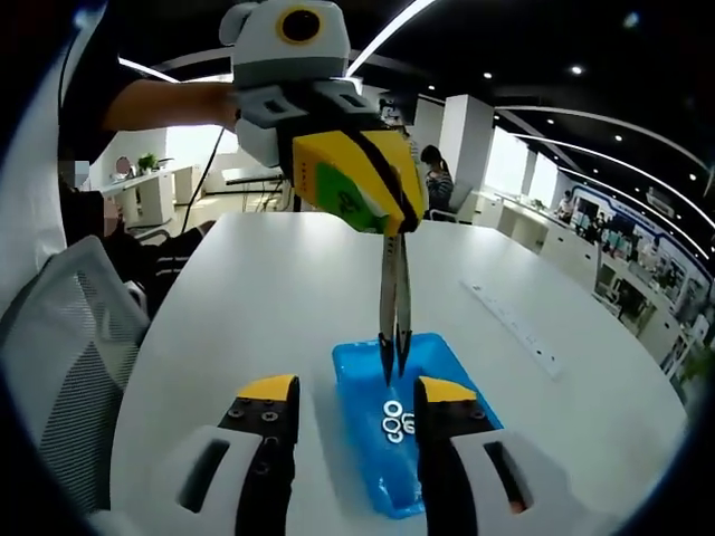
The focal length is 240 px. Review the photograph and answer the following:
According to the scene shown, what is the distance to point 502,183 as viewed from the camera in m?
4.356

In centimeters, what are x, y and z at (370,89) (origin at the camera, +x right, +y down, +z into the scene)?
(21.2, -346.3, 347.9)

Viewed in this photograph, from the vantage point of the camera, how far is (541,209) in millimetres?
3856

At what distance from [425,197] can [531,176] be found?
6648 millimetres

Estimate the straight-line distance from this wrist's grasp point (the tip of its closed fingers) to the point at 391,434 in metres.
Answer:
0.110

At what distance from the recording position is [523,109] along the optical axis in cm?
284.3

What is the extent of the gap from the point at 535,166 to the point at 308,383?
6.881 meters

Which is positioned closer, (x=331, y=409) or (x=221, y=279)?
(x=331, y=409)

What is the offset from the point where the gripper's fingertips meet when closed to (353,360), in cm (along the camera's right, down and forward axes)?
(-1.0, 2.5, 9.8)

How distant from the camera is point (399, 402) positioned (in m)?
0.217

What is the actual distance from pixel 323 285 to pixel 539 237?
3562 mm

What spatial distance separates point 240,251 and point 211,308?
0.196 meters

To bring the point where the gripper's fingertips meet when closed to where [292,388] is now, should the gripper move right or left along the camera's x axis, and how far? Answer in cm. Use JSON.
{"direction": "left", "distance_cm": 3.3}

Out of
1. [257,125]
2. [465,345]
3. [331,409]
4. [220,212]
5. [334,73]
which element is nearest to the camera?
[257,125]

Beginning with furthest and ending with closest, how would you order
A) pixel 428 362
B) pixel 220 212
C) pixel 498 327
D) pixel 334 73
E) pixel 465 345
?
1. pixel 220 212
2. pixel 498 327
3. pixel 465 345
4. pixel 428 362
5. pixel 334 73

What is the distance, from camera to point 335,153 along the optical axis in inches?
2.83

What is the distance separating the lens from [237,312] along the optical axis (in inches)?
11.93

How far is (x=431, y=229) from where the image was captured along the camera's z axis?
2.637ft

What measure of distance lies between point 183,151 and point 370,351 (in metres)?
4.924

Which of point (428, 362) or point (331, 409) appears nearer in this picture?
point (331, 409)

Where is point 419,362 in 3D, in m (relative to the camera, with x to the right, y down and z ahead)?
(0.071, 0.105, 0.258)

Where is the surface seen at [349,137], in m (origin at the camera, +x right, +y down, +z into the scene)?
(-0.004, -0.050, 0.078)

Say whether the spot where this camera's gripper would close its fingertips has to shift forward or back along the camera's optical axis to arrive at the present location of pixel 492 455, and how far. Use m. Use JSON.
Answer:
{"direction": "back", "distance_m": 0.080}

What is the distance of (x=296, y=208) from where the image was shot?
1.007 metres

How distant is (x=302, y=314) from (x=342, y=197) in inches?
10.76

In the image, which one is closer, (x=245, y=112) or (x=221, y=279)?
(x=245, y=112)

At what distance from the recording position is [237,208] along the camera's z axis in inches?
122.52
